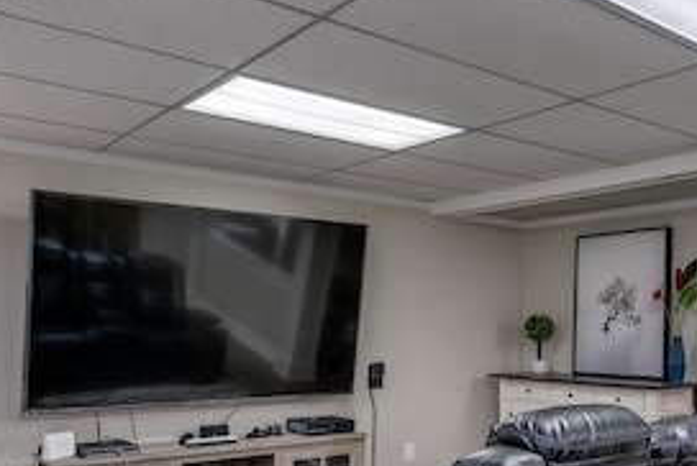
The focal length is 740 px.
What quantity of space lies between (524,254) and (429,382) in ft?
4.73

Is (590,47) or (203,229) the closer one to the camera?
(590,47)

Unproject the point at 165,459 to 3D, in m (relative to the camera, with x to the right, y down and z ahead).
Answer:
(-0.95, 1.21, 3.91)

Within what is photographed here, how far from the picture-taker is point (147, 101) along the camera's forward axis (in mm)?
3383

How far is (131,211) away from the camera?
4109mm

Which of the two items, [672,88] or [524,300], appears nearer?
[672,88]

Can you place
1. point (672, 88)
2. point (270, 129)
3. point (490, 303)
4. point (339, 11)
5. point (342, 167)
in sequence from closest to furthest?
point (339, 11), point (672, 88), point (270, 129), point (342, 167), point (490, 303)

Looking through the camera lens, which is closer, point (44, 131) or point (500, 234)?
point (44, 131)

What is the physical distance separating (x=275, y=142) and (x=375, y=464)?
8.21 feet

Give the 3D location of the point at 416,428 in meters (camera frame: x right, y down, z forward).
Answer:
(0.53, 1.49, 5.42)

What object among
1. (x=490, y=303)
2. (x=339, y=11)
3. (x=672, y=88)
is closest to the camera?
(x=339, y=11)

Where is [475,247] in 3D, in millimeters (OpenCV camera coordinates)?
(1036, 130, 5858)

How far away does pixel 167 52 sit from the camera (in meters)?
2.78

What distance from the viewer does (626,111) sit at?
10.3 ft

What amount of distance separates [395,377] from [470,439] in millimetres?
918

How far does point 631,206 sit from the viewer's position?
5068 millimetres

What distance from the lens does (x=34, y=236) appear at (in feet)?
12.6

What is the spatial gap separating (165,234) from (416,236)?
2.04m

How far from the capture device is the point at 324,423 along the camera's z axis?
4.60m

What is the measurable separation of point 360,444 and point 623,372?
6.49 feet

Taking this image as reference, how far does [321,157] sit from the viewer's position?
4.30 metres

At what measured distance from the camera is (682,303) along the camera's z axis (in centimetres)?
460

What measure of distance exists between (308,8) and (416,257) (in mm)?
3367
